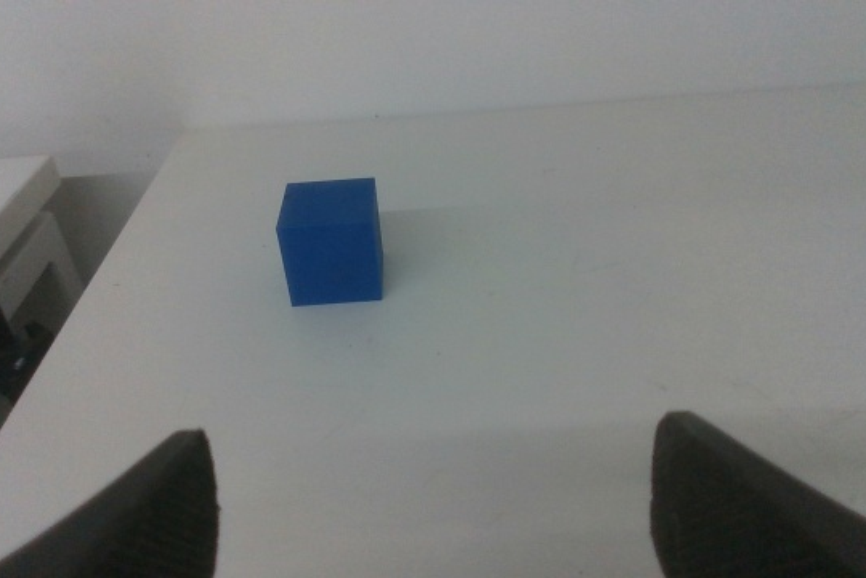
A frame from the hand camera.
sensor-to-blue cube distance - 14.7 inches
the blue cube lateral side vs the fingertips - Left
